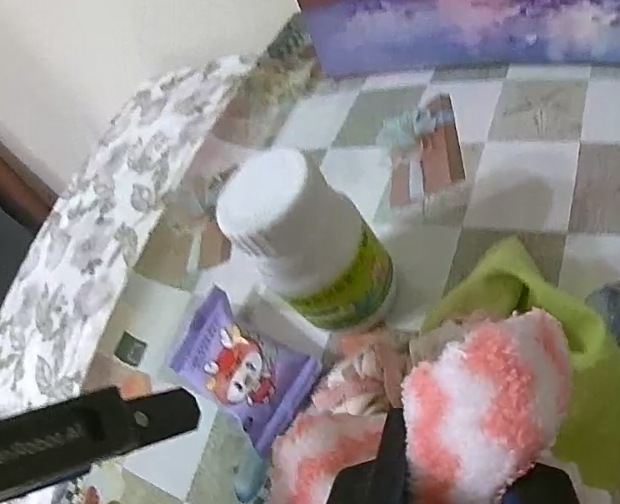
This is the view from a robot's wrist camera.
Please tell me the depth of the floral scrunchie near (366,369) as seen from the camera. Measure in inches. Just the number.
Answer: 9.7
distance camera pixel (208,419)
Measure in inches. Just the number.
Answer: 12.3
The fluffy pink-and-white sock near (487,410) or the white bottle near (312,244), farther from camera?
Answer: white bottle
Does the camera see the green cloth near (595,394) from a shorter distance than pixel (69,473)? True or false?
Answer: false
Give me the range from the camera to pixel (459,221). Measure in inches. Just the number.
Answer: 11.6
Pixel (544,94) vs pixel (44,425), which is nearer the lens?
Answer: pixel (44,425)
